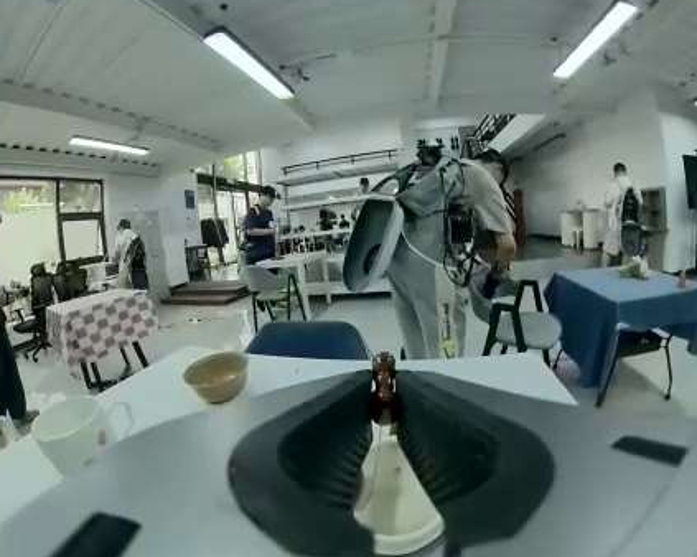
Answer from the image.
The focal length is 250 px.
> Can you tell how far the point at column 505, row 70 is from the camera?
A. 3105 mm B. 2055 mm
B
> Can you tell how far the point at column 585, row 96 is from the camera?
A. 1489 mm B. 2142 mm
B
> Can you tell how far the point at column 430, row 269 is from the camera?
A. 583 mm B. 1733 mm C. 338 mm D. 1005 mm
D
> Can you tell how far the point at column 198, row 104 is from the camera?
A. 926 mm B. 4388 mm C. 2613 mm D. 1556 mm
C
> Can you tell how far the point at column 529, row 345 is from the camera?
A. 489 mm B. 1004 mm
B
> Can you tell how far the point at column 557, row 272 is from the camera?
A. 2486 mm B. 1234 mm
B
